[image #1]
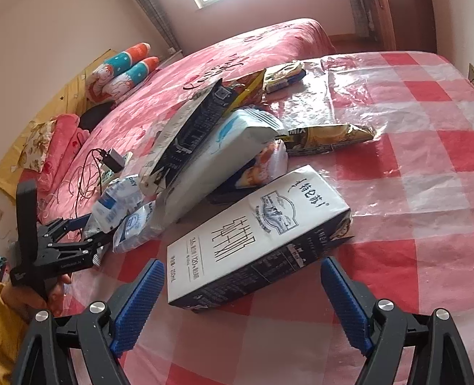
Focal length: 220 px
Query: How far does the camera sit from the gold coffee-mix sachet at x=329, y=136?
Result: 7.4 in.
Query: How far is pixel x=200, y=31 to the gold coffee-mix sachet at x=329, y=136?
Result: 114.8 in.
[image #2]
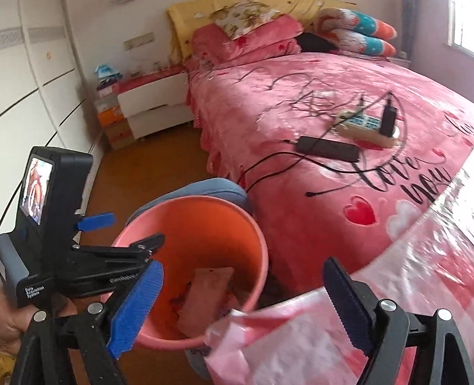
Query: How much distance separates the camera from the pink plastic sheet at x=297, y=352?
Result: 4.3 in.
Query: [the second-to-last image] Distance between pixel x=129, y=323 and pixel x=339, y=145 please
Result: 7.9 in.
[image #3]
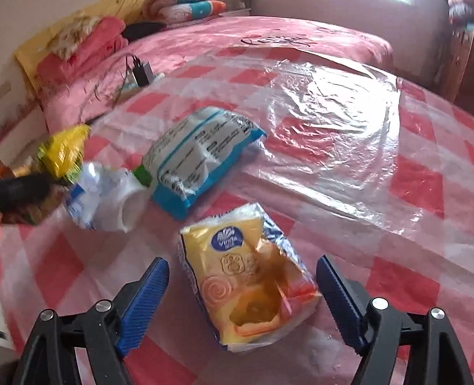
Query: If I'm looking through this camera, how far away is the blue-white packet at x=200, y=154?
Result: 6.0 in.
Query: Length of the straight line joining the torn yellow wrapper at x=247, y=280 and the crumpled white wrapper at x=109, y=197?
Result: 4.4 in.
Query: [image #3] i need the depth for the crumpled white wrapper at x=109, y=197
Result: 5.5 in.
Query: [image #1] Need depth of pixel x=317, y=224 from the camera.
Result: 4.5 in.
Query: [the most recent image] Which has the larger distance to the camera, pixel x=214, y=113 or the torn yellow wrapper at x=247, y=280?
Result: Pixel x=214, y=113.
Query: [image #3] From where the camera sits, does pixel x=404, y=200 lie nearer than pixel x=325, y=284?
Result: No.
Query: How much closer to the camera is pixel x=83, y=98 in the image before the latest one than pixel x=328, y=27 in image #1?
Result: 12.4 in.
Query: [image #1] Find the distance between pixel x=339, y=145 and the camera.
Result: 7.2 in.
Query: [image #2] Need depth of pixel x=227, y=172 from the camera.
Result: 27.2 in.
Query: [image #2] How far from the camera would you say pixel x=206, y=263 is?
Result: 16.1 in.
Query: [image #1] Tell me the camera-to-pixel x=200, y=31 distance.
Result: 88.7 in.
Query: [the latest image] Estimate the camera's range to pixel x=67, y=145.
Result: 4.5 in.
